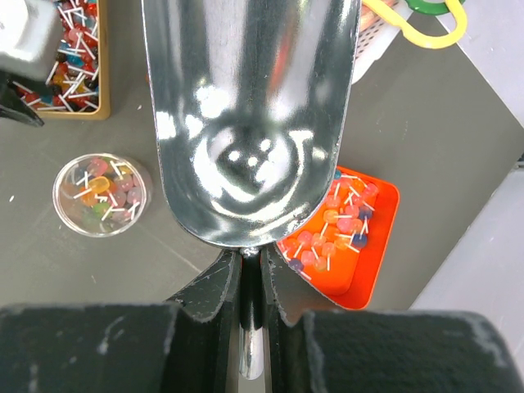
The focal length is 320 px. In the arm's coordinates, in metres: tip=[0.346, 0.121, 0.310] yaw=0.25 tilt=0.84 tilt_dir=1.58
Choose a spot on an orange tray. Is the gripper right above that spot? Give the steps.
Orange tray: pixel (348, 284)
Going straight down, the gripper lands at: (199, 201)
Gap right in the picture: about 0.225 m
Gap up in the picture: about -0.132 m
Picture right, in the arm's axes = (cos(yaw), sin(yaw)) = (cos(0.25), sin(0.25)) = (0.969, 0.247)
Picture up, in the arm's axes = (-sin(yaw), cos(yaw)) = (-0.247, 0.969)
Move = gap right * picture right + gap up * picture up = 0.225 * (0.969, 0.247) + (-0.132) * (-0.247, 0.969) = (0.251, -0.072) m
New position = tip + move = (0.346, 0.121) + (0.251, -0.072) = (0.597, 0.049) m
Distance to move = sqrt(0.251^2 + (-0.072)^2) = 0.261 m
Lined up (within 0.02 m)? 0.261 >= 0.02, so no
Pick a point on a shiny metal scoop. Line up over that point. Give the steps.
Shiny metal scoop: pixel (250, 75)
Going straight down, the gripper lands at: (199, 201)
Gap right in the picture: about -0.012 m (as if seen from straight overhead; perspective puts the point's pixel right of the landing spot)
Gap up in the picture: about 0.064 m
Picture right, in the arm's axes = (cos(yaw), sin(yaw)) = (cos(0.25), sin(0.25)) = (0.969, 0.247)
Picture up, in the arm's axes = (-sin(yaw), cos(yaw)) = (-0.247, 0.969)
Move = gap right * picture right + gap up * picture up = -0.012 * (0.969, 0.247) + 0.064 * (-0.247, 0.969) = (-0.027, 0.059) m
New position = tip + move = (0.346, 0.121) + (-0.027, 0.059) = (0.319, 0.180) m
Distance to move = sqrt((-0.027)^2 + 0.059^2) = 0.065 m
Lined up already (within 0.02 m)? 0.065 >= 0.02, so no
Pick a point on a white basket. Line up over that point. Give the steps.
White basket: pixel (375, 38)
Going straight down, the gripper lands at: (199, 201)
Gap right in the picture: about 0.188 m
Gap up in the picture: about 0.191 m
Picture right, in the arm's axes = (cos(yaw), sin(yaw)) = (cos(0.25), sin(0.25)) = (0.969, 0.247)
Picture up, in the arm's axes = (-sin(yaw), cos(yaw)) = (-0.247, 0.969)
Move = gap right * picture right + gap up * picture up = 0.188 * (0.969, 0.247) + 0.191 * (-0.247, 0.969) = (0.135, 0.232) m
New position = tip + move = (0.346, 0.121) + (0.135, 0.232) = (0.481, 0.353) m
Distance to move = sqrt(0.135^2 + 0.232^2) = 0.268 m
Lined up already (within 0.02 m)? 0.268 >= 0.02, so no
